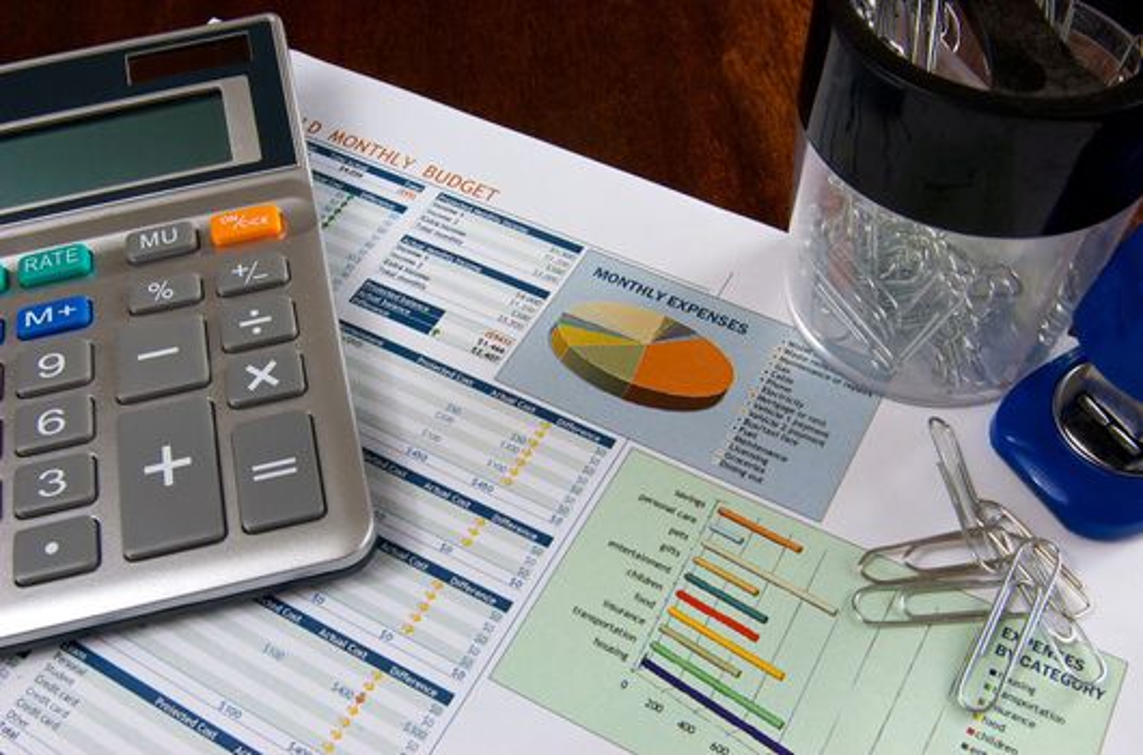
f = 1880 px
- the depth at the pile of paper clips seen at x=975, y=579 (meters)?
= 0.31
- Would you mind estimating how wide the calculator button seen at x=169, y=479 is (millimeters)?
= 17
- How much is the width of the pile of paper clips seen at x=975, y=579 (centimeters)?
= 4
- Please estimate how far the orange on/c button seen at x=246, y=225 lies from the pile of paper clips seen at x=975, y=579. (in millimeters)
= 147
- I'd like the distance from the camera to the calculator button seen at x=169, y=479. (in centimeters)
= 32
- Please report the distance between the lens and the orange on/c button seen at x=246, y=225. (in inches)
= 14
